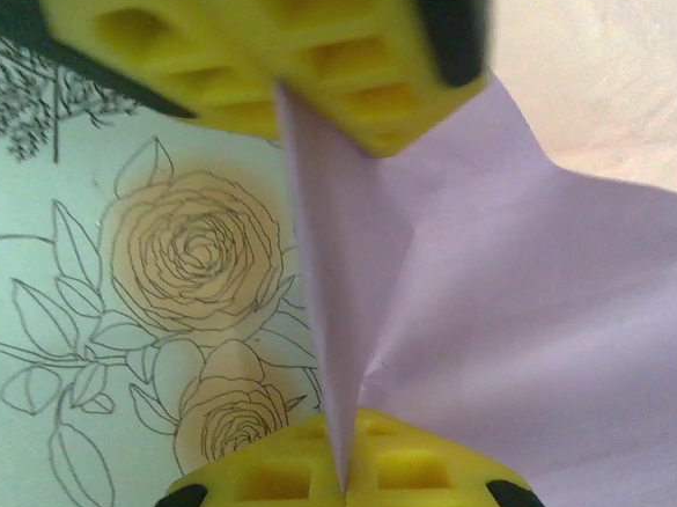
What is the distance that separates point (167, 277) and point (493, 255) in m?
0.091

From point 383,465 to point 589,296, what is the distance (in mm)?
104

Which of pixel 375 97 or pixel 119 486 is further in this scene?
pixel 119 486

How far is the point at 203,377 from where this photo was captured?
0.100m

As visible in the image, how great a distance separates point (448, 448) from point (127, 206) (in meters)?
0.080

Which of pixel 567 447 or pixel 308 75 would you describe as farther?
pixel 567 447

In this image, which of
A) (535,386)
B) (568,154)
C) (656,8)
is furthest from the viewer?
(656,8)

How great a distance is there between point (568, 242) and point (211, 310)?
0.113 m

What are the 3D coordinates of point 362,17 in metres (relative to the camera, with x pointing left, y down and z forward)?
(-0.002, -0.023, 0.044)

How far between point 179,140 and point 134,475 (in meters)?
0.073

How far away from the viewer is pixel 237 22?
0.142 ft

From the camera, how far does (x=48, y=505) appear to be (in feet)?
0.280

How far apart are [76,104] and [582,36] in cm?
17.3

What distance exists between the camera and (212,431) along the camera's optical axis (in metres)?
0.099

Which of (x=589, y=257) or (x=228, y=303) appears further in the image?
(x=589, y=257)

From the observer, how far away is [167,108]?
0.213ft

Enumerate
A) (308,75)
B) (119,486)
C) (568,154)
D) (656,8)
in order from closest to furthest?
(308,75)
(119,486)
(568,154)
(656,8)

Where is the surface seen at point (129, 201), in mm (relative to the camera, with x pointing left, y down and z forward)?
(46, -11, 98)

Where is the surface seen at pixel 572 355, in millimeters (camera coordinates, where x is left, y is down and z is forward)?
(-71, 31, 135)

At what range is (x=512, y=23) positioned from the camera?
0.155 m

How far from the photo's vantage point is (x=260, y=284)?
0.108 meters

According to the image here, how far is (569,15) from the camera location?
0.169 meters

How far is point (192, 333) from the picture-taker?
100 mm
